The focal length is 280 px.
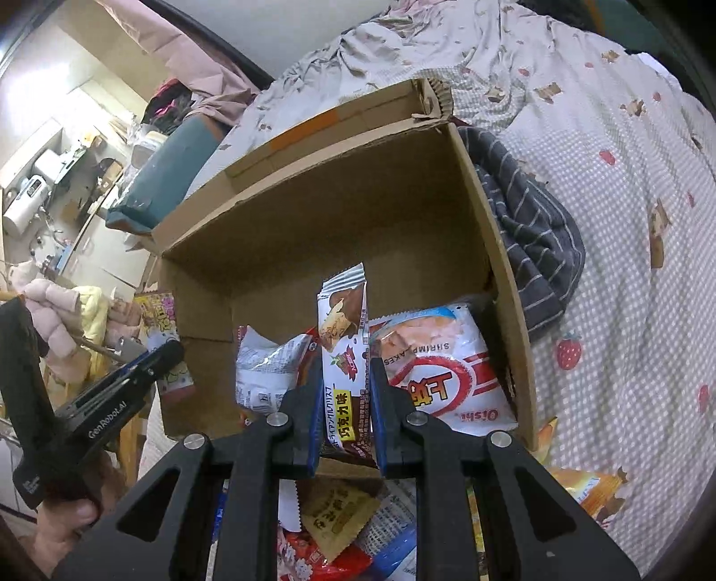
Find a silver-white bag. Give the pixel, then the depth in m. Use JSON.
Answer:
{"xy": [264, 371], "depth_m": 0.195}

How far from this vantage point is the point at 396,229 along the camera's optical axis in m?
0.23

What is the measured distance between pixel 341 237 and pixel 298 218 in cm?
5.4

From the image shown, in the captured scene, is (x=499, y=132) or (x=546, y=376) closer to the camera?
(x=546, y=376)

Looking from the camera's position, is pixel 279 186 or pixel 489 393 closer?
pixel 489 393

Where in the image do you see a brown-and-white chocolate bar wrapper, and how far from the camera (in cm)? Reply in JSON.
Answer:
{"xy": [343, 322], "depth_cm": 10.6}

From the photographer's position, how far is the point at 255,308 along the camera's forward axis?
0.29m

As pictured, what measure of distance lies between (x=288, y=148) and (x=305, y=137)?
0.03 m

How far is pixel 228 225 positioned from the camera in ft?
0.67

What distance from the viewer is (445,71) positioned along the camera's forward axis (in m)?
0.34

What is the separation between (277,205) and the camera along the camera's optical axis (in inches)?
7.55

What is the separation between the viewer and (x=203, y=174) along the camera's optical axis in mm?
542

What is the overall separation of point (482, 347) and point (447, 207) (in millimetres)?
127

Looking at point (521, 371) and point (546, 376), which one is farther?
point (546, 376)

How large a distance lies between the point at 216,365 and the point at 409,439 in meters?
0.26

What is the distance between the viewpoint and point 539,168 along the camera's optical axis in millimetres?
200

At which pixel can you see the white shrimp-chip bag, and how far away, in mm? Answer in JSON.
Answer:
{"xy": [441, 358], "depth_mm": 142}

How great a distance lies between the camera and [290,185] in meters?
0.17

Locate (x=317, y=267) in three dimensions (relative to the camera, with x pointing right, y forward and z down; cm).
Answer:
(-2.9, 26.3, -2.9)

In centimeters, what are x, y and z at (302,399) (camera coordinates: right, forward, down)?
(-1.5, 9.0, 3.5)
